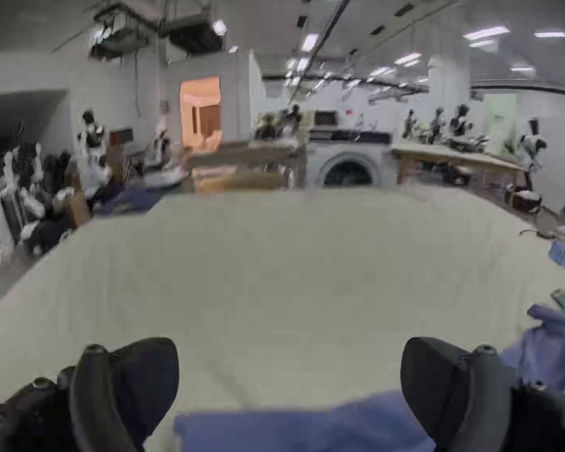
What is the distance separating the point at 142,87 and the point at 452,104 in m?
8.386

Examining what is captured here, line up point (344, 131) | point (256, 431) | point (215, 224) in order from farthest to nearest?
point (344, 131) → point (215, 224) → point (256, 431)

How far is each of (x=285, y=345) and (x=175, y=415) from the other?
189 mm

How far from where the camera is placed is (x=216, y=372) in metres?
0.263

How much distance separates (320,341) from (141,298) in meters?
0.356

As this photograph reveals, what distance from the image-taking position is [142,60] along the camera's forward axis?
13.531ft

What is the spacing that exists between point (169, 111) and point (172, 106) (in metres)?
0.147

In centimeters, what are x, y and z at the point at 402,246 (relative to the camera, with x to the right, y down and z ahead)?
(32.0, 5.2, 55.0)

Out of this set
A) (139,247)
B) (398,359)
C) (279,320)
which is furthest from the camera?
(139,247)

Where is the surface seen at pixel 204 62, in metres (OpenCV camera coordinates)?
(-2.146, -4.505, 4.957)

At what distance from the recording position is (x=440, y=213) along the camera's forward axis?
742 mm

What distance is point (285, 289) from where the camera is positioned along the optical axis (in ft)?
1.396

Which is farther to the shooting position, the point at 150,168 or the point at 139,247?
the point at 150,168

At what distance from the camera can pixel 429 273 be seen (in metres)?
0.435

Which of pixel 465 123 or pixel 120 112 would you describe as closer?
pixel 465 123

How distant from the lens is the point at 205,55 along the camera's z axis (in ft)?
15.961

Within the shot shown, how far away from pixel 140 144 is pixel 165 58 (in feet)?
8.374

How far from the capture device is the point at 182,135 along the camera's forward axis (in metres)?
5.853

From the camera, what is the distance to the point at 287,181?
1782 millimetres

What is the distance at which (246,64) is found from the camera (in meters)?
5.143

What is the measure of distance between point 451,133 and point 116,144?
699.2cm

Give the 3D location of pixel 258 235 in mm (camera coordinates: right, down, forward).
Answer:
(-67, 26, 635)

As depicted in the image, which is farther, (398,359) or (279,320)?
(279,320)
